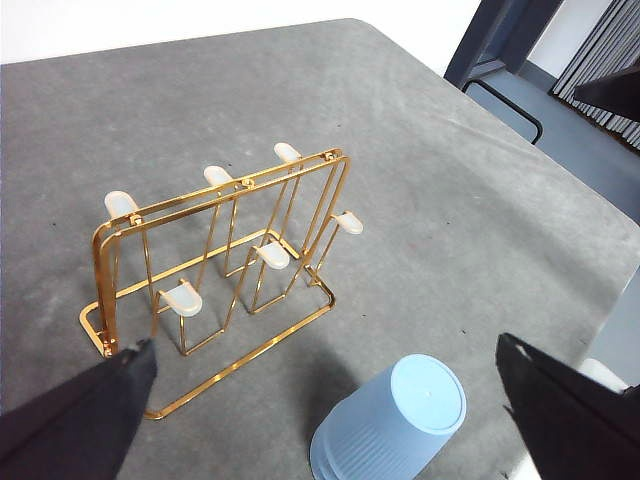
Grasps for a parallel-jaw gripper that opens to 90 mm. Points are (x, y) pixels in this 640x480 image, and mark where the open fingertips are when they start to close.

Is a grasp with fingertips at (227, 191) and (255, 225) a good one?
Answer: Yes

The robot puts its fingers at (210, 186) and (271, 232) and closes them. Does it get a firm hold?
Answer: Yes

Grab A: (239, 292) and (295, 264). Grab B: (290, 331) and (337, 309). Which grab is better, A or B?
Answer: A

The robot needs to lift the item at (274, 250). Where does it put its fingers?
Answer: [[250, 295], [296, 275]]

